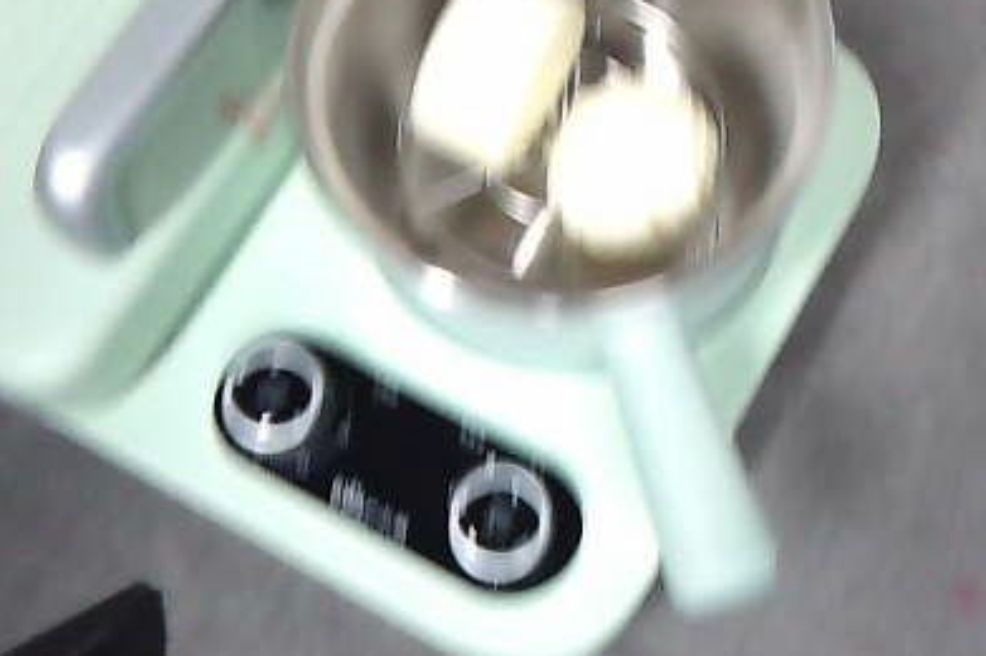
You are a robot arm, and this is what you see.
To center the pale round blob located at (639, 147) on the gripper's axis, what sideways and vertical motion is required? Roughly is fine.
right by 16 mm, up by 4 mm
Please estimate how far the pale round blob located at (639, 147) lies ahead of the gripper tips along its pointing axis. Roughly is fine.
232 mm
